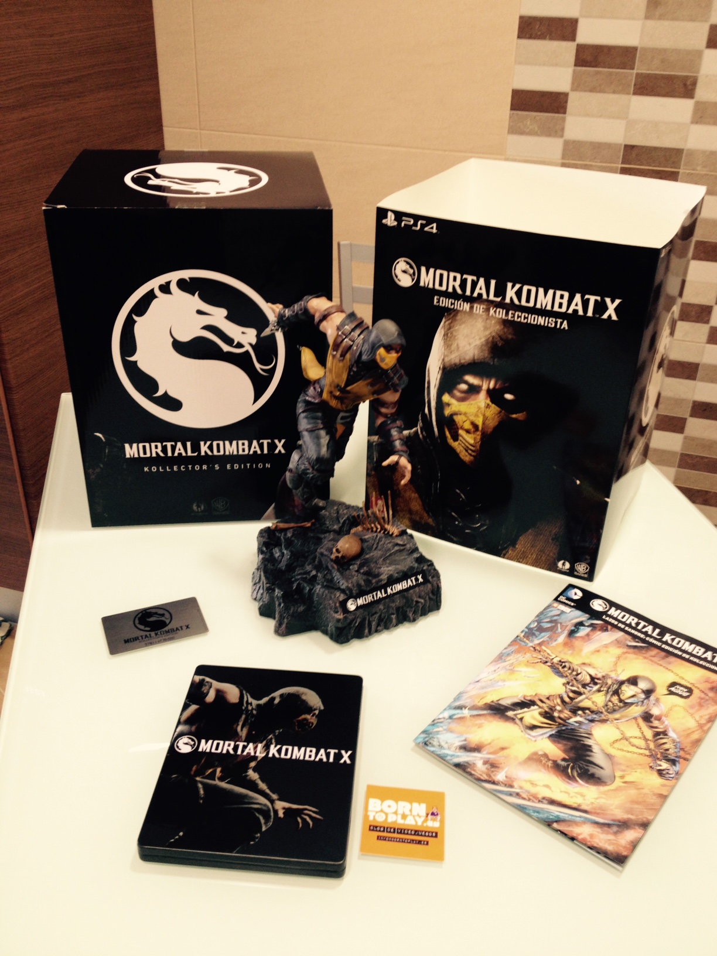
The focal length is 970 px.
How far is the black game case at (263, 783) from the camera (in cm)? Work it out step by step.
Edges: (158, 776), (352, 792)
Real size ≈ 14.2 cm
Apparent size = sqrt((352 - 158)^2 + (792 - 776)^2) = 195 px
Depth = focal length * real size / apparent size = 970 * 14.2 / 195 = 70.6 cm
